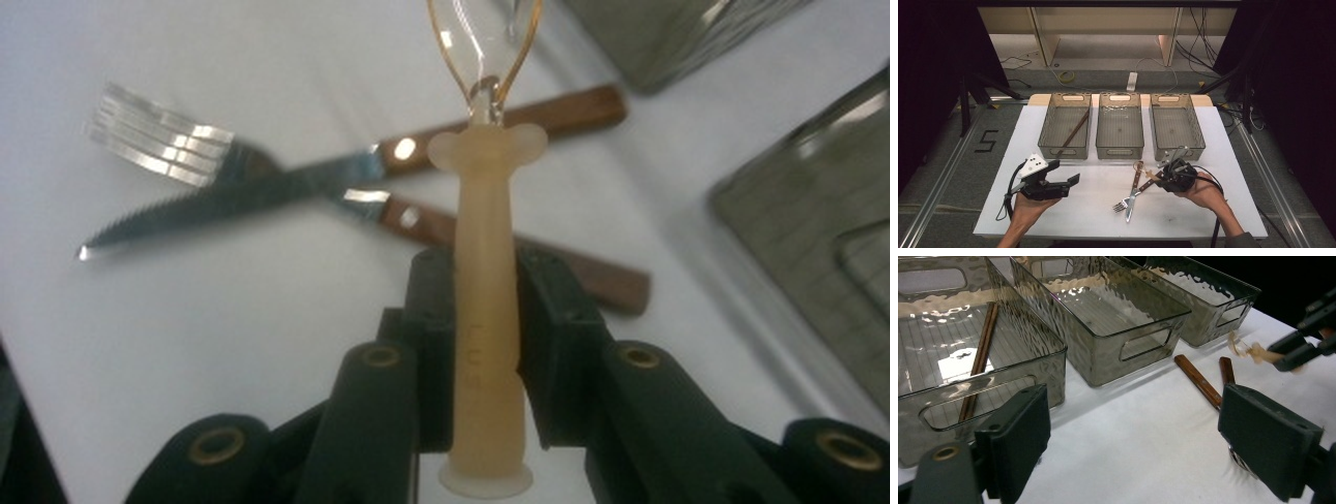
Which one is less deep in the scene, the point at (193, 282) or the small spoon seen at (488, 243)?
The small spoon seen at (488, 243)

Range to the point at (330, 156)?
~17.6cm

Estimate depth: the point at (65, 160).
~17.0cm

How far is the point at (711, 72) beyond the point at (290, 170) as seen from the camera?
~2.8cm

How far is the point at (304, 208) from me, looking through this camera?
~16.9cm

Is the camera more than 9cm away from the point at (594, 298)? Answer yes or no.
Yes

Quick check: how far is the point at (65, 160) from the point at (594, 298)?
~20.2cm

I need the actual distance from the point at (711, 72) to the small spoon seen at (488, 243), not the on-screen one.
~17.1cm

